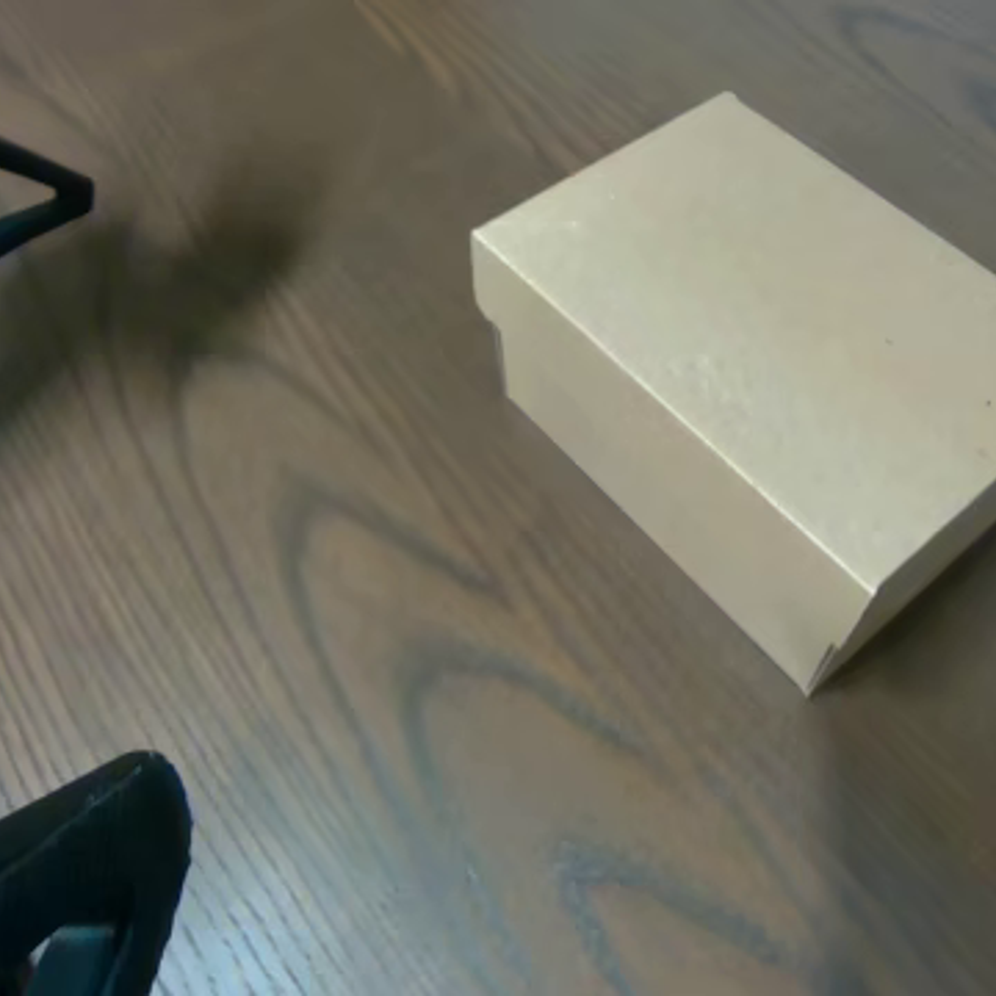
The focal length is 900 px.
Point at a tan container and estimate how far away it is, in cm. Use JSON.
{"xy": [795, 377], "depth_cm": 29.6}
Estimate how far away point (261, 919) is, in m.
0.31
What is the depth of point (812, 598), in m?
0.29
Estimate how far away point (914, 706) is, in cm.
34.4
